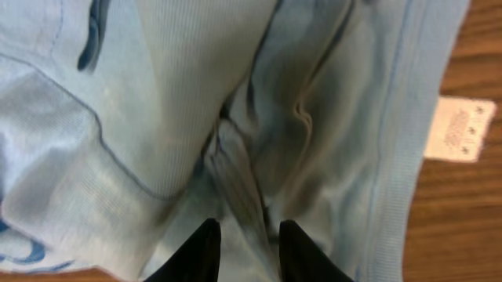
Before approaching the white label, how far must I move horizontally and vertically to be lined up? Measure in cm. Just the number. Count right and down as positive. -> +9.0, -3.7
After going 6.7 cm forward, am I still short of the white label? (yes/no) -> No.
